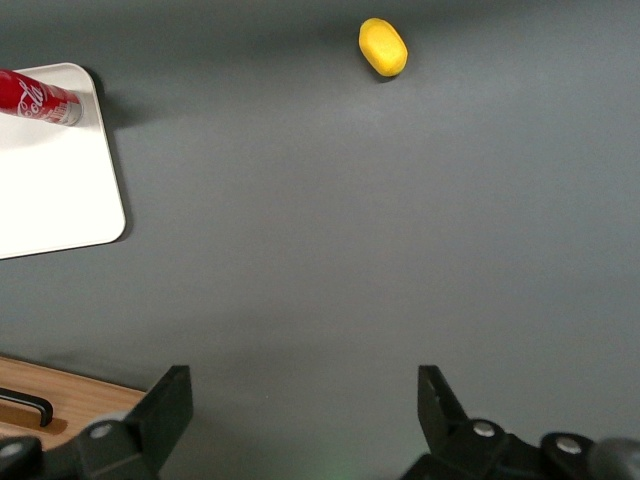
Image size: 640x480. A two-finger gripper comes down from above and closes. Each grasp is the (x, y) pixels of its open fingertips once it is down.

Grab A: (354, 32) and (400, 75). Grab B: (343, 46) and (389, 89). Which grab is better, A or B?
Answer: A

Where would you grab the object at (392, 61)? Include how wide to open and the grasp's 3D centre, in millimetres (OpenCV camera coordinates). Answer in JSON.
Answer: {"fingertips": [[362, 67], [400, 32]], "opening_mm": 72, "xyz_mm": [81, -274, 551]}

